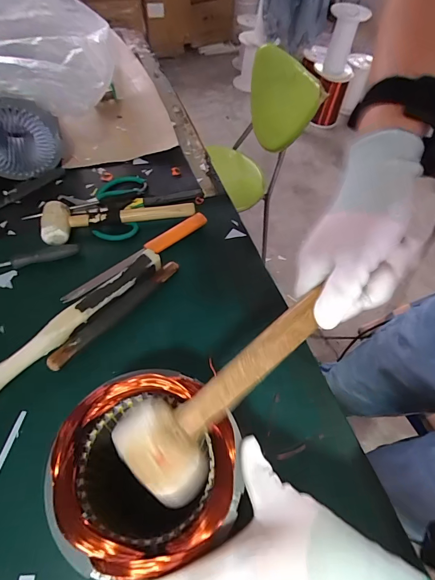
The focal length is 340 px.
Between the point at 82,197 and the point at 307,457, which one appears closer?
the point at 307,457

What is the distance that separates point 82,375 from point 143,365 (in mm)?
81

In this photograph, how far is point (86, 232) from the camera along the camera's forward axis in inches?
23.30

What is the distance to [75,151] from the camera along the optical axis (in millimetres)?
756

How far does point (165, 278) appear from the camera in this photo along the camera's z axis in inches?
21.10

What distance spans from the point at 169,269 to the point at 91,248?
147mm

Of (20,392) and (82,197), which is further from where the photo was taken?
(82,197)

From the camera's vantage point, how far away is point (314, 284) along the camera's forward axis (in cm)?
26.5

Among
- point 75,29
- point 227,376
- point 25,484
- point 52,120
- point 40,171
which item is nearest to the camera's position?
point 227,376

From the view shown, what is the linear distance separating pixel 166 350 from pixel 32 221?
1.169 ft

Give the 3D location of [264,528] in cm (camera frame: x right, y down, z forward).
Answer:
(3.3, 16.8, 24.1)

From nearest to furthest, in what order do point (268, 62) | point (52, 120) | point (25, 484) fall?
point (25, 484) → point (52, 120) → point (268, 62)

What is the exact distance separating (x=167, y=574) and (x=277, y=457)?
21.5 cm

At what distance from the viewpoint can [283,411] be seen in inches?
17.62

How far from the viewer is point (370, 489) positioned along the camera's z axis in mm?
407

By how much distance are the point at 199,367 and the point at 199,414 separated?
9.41 inches

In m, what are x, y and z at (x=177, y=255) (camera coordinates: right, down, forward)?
(-0.066, -0.057, 0.569)

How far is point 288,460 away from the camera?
41.1cm

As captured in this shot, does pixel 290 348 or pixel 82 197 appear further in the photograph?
pixel 82 197

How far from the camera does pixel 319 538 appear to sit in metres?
0.233

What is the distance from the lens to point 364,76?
2.383 meters

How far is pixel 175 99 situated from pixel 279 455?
0.869 m

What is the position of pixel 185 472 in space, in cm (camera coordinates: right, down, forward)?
(-2.1, 12.0, 22.5)
